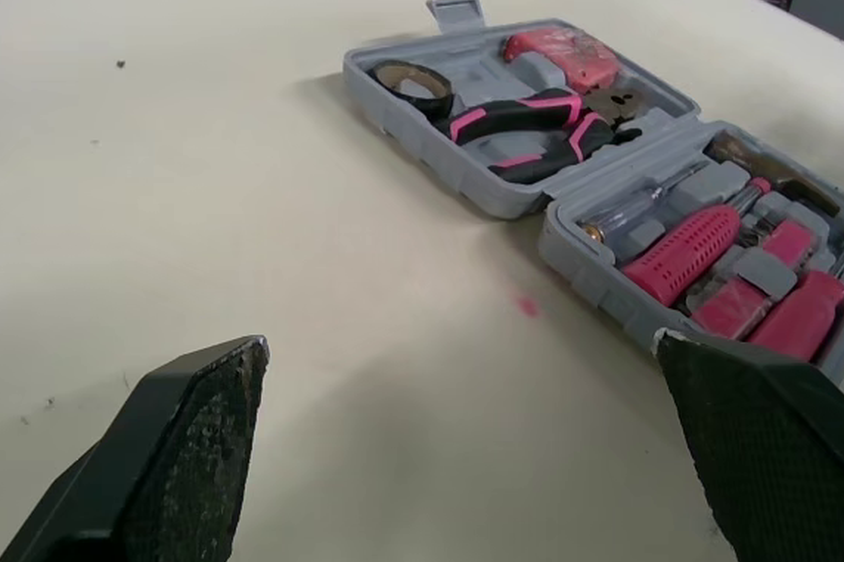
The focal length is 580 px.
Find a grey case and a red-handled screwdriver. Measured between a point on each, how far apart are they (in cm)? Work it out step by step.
Grey case: pixel (580, 191), depth: about 24.8 cm
Red-handled screwdriver: pixel (679, 258), depth: about 23.2 cm
Difference across the image: about 4.7 cm
Depth difference = 24.8 - 23.2 = 1.6 cm
Distance = sqrt(difference across the image^2 + depth difference^2) = sqrt(4.7^2 + 1.6^2) = 5.0 cm
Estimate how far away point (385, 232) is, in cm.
22.7
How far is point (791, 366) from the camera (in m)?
0.07
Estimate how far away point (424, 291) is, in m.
0.21
